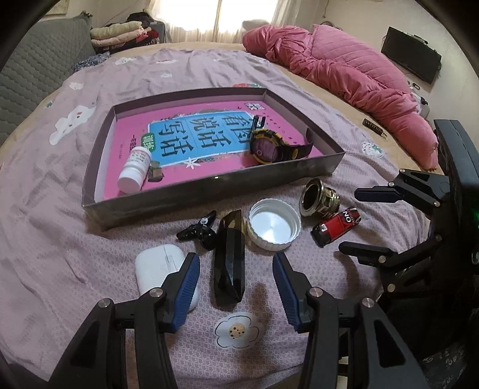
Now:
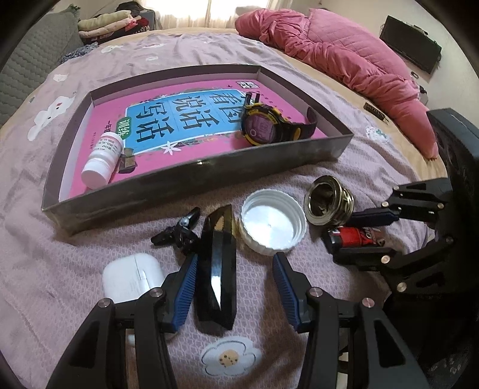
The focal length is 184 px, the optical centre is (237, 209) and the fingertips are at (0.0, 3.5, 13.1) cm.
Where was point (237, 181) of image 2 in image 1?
[246, 192]
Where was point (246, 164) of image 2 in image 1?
[254, 178]
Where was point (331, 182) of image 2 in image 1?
[317, 182]
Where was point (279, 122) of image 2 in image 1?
[280, 145]
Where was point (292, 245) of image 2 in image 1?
[289, 242]
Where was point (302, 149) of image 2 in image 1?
[300, 166]
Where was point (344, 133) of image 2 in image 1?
[338, 151]
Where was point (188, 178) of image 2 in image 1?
[206, 188]
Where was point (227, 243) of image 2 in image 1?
[238, 239]
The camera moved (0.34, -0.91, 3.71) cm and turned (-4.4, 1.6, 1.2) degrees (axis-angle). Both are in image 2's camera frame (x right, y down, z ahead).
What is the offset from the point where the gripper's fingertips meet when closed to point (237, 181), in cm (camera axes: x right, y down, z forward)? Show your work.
Match in image 1: (246, 192)
Lens distortion: small
Corrected for the turn = (246, 192) rotated by (4.4, -1.6, -1.2) degrees = (240, 178)
Shift in x = 240 − 237 = 3 px, too small to triangulate
Depth by eye ≈ 15.1 cm
Right of the camera = (x − centre x) × depth ÷ focal length = (237 − 237) × 15.1 ÷ 184 = 0.0 cm
Down from the camera = (y − centre y) × depth ÷ focal length = (181 − 209) × 15.1 ÷ 184 = -2.3 cm
From the fingertips = (right, down, depth) − fingertips = (0.0, -2.3, 15.1) − (0.0, 3.5, 13.1) = (0.0, -5.8, 2.0) cm
Between the fingers? no
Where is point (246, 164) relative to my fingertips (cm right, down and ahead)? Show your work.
Match in image 1: (254, 178)
Lens distortion: small
Corrected for the turn = (254, 178) rotated by (4.4, -1.6, -1.2) degrees = (248, 163)
Shift in x = 248 − 246 = 2 px, too small to triangulate
Depth by eye ≈ 13.5 cm
Right of the camera = (x − centre x) × depth ÷ focal length = (246 − 237) × 13.5 ÷ 184 = 0.7 cm
Down from the camera = (y − centre y) × depth ÷ focal length = (164 − 209) × 13.5 ÷ 184 = -3.3 cm
From the fingertips = (right, down, depth) − fingertips = (0.7, -3.3, 13.5) − (0.0, 3.5, 13.1) = (0.7, -6.8, 0.4) cm
Between the fingers? no
